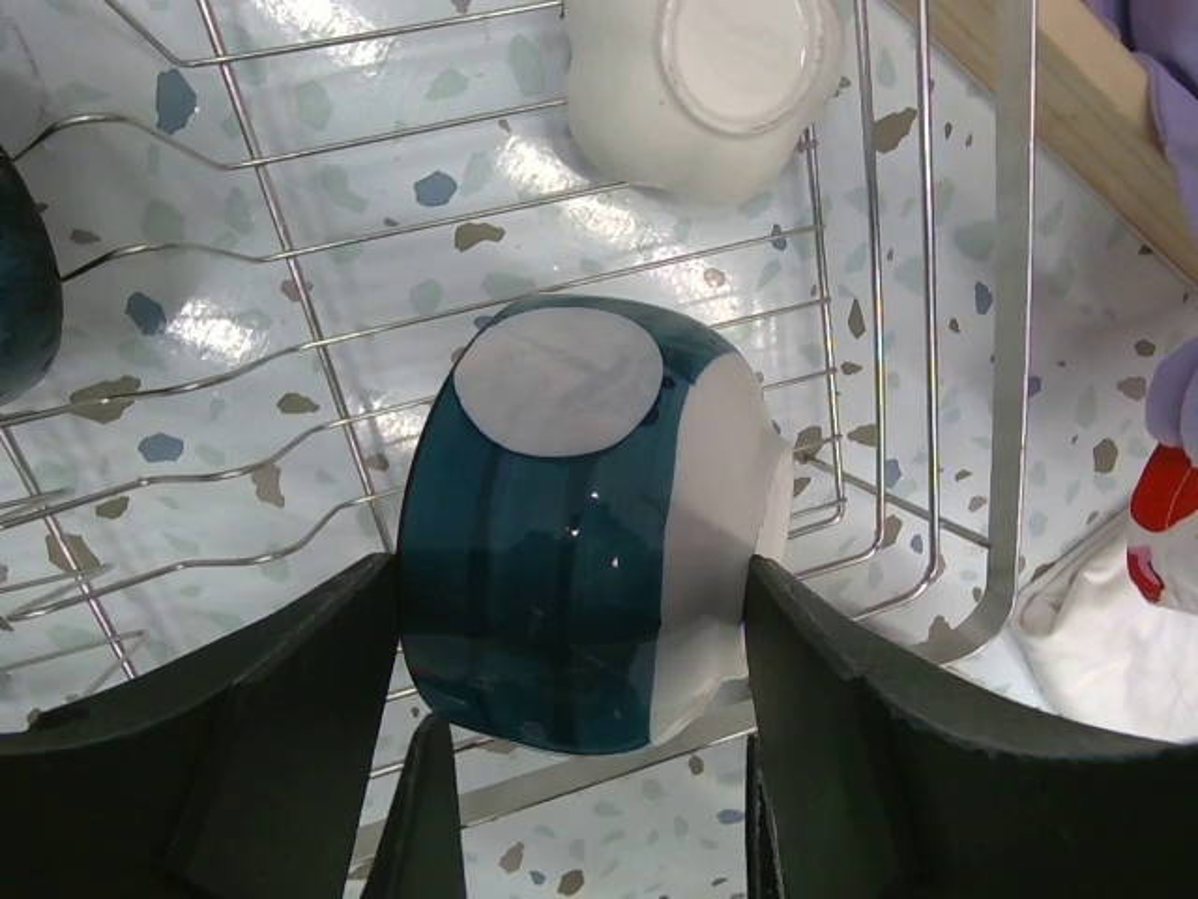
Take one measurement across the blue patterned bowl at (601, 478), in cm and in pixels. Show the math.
True span ≈ 9.7 cm
Opposite edges: (530, 744), (655, 307)
Apparent span = √((655 - 530)² + (744 - 307)²) = 455 px
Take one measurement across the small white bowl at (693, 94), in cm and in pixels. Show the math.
True span ≈ 8.6 cm
Opposite edges: (568, 102), (826, 102)
Apparent span = 826 - 568 = 258 px
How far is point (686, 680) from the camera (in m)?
0.14
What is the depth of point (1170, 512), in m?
0.25
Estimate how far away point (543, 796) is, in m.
0.23
